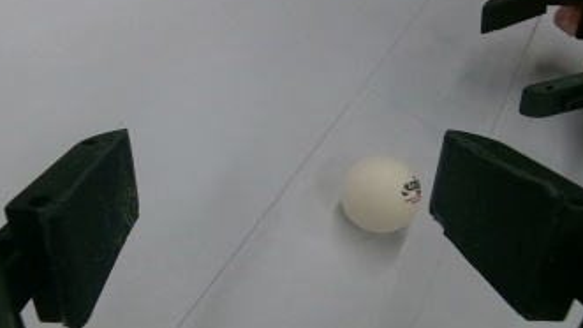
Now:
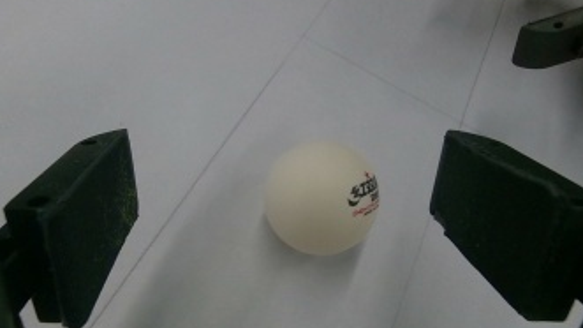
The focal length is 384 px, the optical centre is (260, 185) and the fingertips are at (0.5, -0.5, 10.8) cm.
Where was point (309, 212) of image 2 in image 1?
[374, 198]
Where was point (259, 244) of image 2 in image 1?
[334, 224]
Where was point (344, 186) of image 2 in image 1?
[398, 182]
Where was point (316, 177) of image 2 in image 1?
[379, 175]
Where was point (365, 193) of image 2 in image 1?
[412, 188]
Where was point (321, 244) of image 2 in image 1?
[379, 223]
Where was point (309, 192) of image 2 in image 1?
[375, 185]
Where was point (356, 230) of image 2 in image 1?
[406, 213]
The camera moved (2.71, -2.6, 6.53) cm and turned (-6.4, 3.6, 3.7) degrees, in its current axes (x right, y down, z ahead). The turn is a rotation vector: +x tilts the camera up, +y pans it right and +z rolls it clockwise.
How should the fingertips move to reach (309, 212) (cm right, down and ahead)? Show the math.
Same point in image 1: (374, 198)
Lens distortion: small
With the camera's turn undone = (374, 198) rotated by (6.4, -3.6, -3.7) degrees = (348, 149)
Parallax in y = 149 − 212 = -63 px
Pixels from centre = 149 − 185 = -36 px
Depth = (focal length × move down − pixels from centre × move ahead) / parallax = (384 × (-2.6) − (-36) × 6.53) / (-63) = (-998.4 − (-235.08)) / (-63) = -763.32 / (-63) = 12.1 cm
Right of the camera = (x − centre x) × depth / focal length = (309 − 260) × 12.1 / 384 = 1.5 cm
Down from the camera = (y − centre y) × depth / focal length = (212 − 185) × 12.1 / 384 = 0.9 cm
Offset = (right, down, depth) − fingertips = (1.5, 0.9, 12.1) − (0.5, -0.5, 10.8) = (1.0, 1.4, 1.3) cm
Between the fingers? maybe
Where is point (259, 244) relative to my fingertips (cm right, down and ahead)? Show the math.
Same point in image 1: (334, 224)
Lens distortion: small
With the camera's turn undone = (334, 224) rotated by (6.4, -3.6, -3.7) degrees = (310, 177)
Parallax in y = 177 − 244 = -67 px
Pixels from centre = 177 − 185 = -8 px
Depth = (focal length × move down − pixels from centre × move ahead) / parallax = (384 × (-2.6) − (-8) × 6.53) / (-67) = (-998.4 − (-52.24)) / (-67) = -946.16 / (-67) = 14.1 cm
Right of the camera = (x − centre x) × depth / focal length = (259 − 260) × 14.1 / 384 = 0.0 cm
Down from the camera = (y − centre y) × depth / focal length = (244 − 185) × 14.1 / 384 = 2.2 cm
Offset = (right, down, depth) − fingertips = (0.0, 2.2, 14.1) − (0.5, -0.5, 10.8) = (-0.5, 2.7, 3.3) cm
Between the fingers? no
